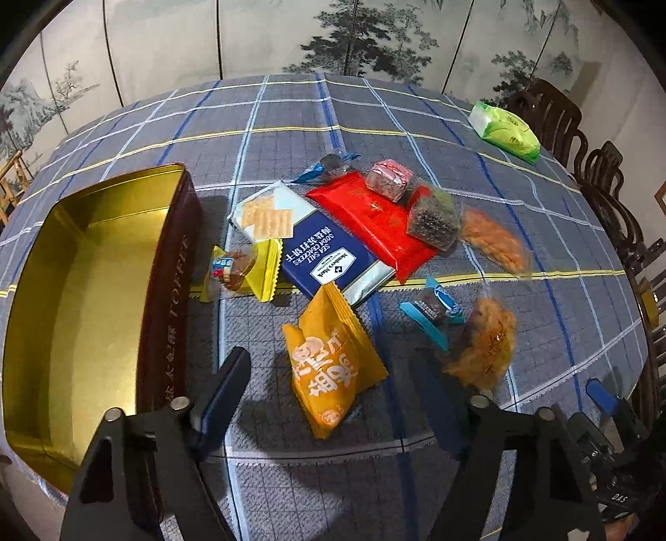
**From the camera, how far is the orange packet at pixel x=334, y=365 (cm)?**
11.6 cm

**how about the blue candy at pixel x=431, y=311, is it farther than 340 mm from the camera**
No

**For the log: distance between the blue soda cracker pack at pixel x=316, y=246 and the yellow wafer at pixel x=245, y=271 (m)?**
0.050 m

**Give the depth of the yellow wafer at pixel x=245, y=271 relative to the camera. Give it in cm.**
14.9 cm

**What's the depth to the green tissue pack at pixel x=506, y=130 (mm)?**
311 mm

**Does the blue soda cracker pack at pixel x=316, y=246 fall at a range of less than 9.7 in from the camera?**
Yes

